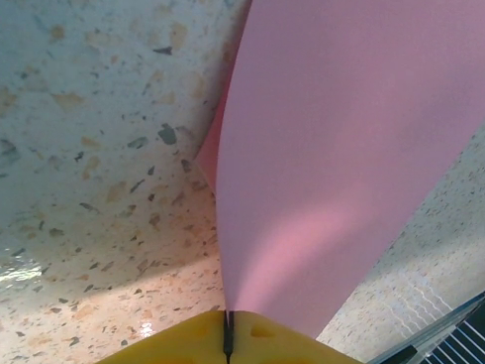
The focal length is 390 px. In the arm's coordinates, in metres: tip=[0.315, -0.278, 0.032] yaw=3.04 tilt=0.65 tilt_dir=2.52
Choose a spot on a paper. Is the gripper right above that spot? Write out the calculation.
Paper: pixel (362, 121)
Going straight down, the gripper lands at: (188, 272)
Gap right in the image ~ 0.052 m
Gap up in the image ~ 0.030 m
Image right, in the arm's axes = (cos(yaw), sin(yaw)) = (cos(3.04), sin(3.04)) = (-0.995, 0.101)
Image up, in the arm's axes = (-sin(yaw), cos(yaw)) = (-0.101, -0.995)
Move = gap right * image right + gap up * image up = 0.052 * (-0.995, 0.101) + 0.030 * (-0.101, -0.995) = (-0.055, -0.025) m
Target = tip + move = (0.315, -0.278) + (-0.055, -0.025) = (0.260, -0.303) m
Distance to move = sqrt((-0.055)**2 + (-0.025)**2) = 0.060 m
Lined up (within 0.02 m)? 0.060 >= 0.02, so no
